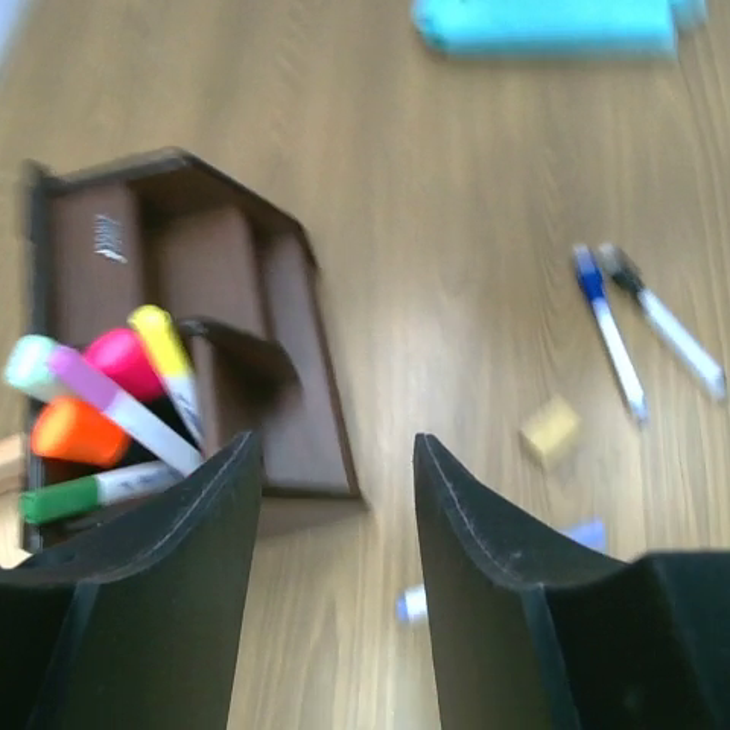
<question>Sideways direction to move the gripper away from the yellow-capped marker at (151, 320)?</question>
<answer>Right</answer>
<question>Looking from the pink-capped marker at (93, 387) in the image, is the dark brown organiser at (157, 228) up or down?</question>
<answer>Up</answer>
<question>With respect to the picture, does the pink cap at (117, 353) head down or up to reach the dark brown organiser at (157, 228)?</question>
<answer>Up</answer>
